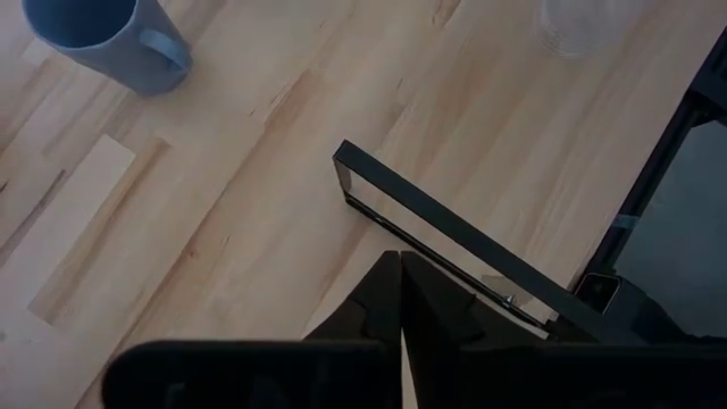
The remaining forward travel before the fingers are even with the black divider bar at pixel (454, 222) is 0.063 m.
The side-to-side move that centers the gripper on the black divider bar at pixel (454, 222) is 0.031 m right.
